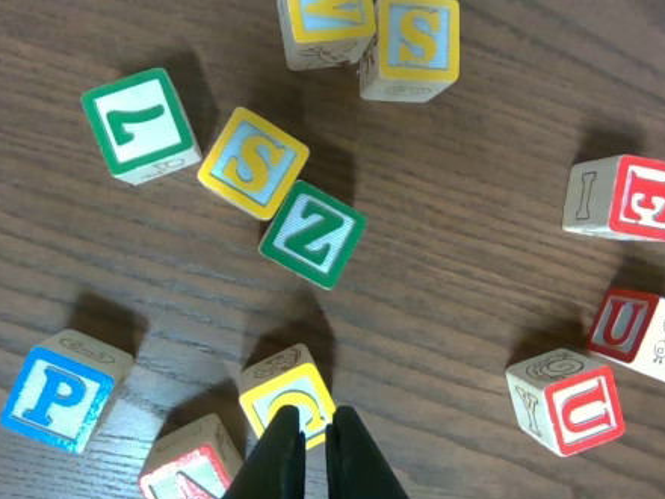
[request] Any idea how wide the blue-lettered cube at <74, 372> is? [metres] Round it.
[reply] 0.03 metres
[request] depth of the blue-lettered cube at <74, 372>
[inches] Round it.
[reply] 7 inches
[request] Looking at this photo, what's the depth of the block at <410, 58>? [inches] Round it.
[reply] 7 inches
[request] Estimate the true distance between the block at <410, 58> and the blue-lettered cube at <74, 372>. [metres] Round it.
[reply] 0.16 metres
